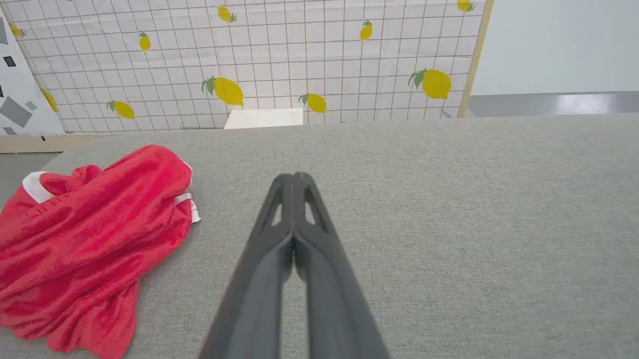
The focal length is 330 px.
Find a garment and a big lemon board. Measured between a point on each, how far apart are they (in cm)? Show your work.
Garment: pixel (91, 224), depth ≈ 21.7 cm
Big lemon board: pixel (177, 29), depth ≈ 84.4 cm
Offset in the image plane ≈ 40.5 cm
Depth offset = 84.4 - 21.7 = 62.7 cm
Total distance = sqrt(offset in the image plane^2 + depth offset^2) = sqrt(40.5^2 + 62.7^2) = 74.6 cm
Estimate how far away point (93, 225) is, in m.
0.22
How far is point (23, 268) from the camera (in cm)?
20.2
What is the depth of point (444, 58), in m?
0.84
